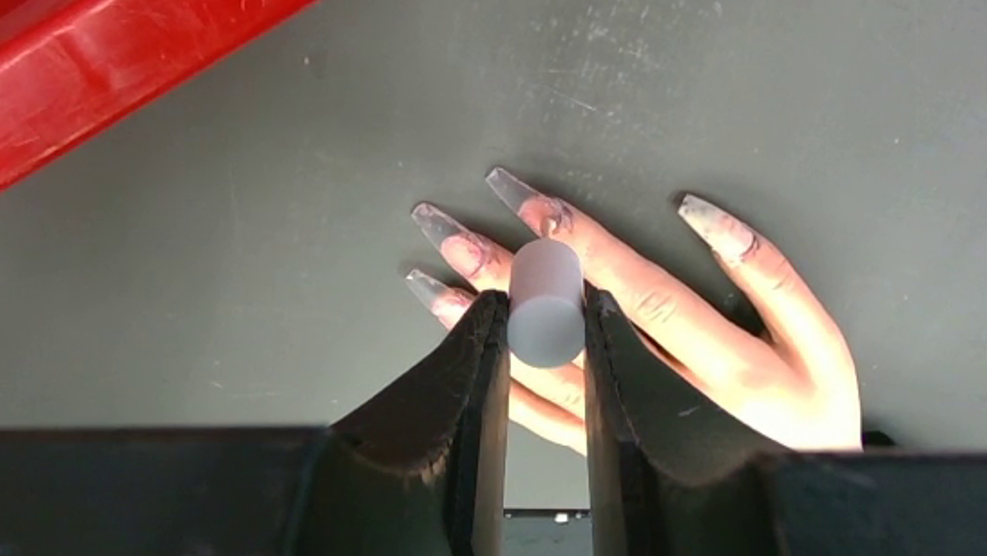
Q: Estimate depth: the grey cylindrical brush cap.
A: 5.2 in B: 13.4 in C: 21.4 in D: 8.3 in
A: A
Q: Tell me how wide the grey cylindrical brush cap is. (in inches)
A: 0.5 in
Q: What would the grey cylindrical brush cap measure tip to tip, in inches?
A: 1.1 in
